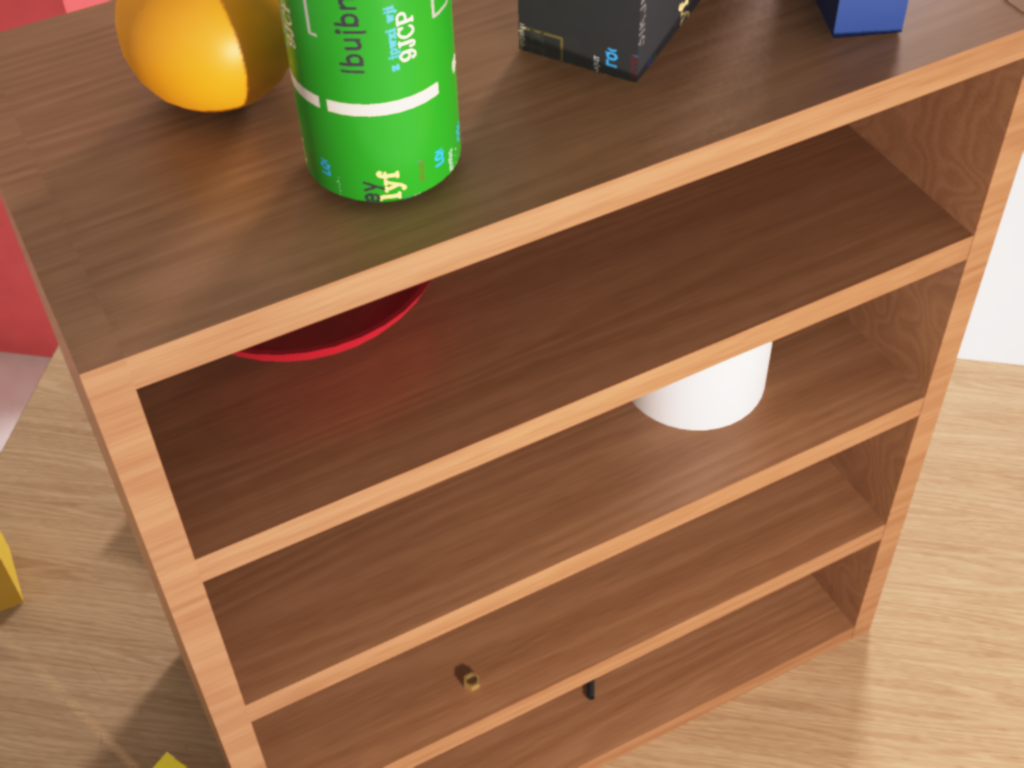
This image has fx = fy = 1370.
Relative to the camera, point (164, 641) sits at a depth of 107 centimeters.
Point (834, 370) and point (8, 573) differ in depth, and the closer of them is point (834, 370).
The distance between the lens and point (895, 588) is 109 centimeters.
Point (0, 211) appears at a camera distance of 217 centimeters.
